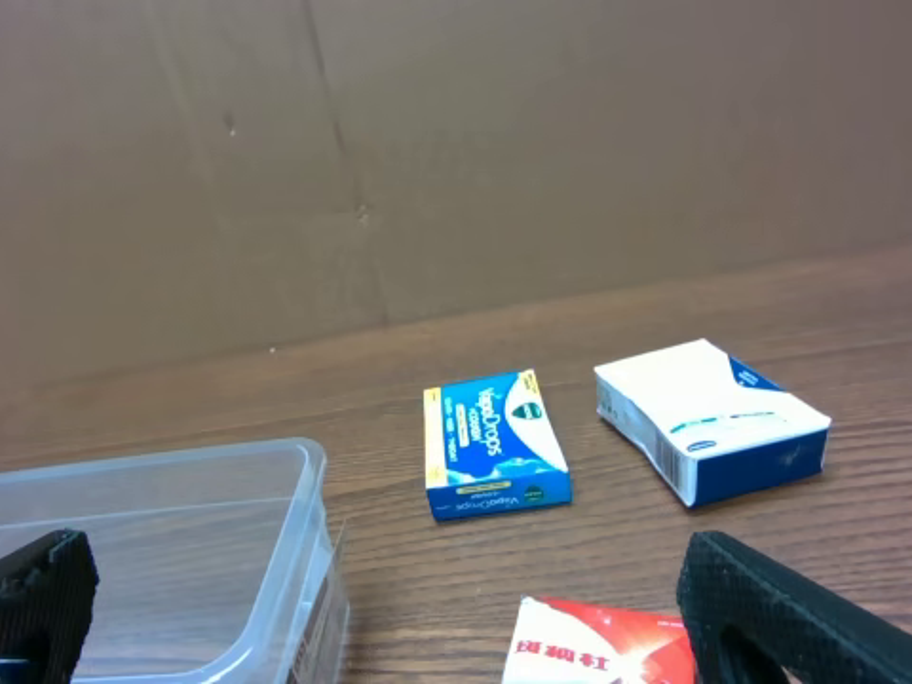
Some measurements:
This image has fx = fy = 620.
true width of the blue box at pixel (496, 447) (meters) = 0.08
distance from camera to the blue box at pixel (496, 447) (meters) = 0.37
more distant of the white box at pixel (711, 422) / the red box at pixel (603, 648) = white box
